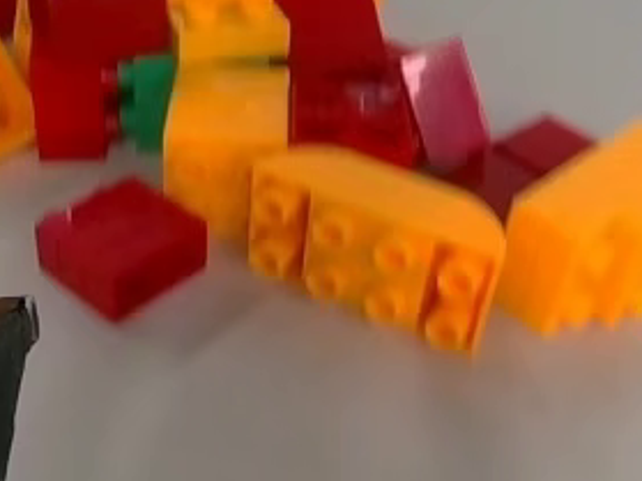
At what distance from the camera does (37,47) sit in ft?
0.76

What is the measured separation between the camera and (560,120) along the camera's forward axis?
9.94 inches

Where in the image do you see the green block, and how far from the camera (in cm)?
(146, 102), 23.8 cm

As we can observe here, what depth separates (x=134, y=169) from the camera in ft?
0.81

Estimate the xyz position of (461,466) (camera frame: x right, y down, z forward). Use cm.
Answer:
(2.9, 4.7, 18.6)

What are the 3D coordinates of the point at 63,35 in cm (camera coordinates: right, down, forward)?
(-6.5, -5.1, 22.8)

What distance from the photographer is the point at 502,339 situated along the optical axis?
21.2cm

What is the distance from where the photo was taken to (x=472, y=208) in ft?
0.64

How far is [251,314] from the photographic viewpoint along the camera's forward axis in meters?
0.22

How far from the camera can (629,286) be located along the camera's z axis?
8.06 inches

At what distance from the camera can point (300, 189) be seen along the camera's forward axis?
0.655 ft

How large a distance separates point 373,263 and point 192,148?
52mm

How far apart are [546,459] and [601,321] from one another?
43 millimetres

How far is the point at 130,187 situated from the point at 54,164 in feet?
0.13
